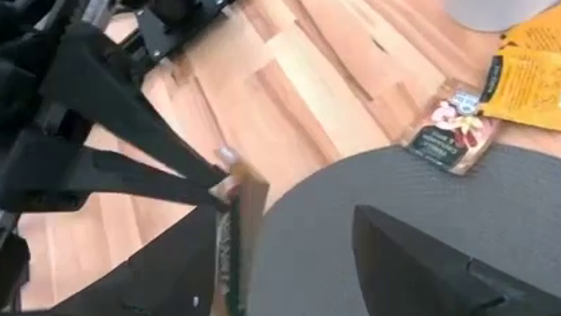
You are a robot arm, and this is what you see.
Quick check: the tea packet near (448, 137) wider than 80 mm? no
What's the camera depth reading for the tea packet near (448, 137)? 349 mm
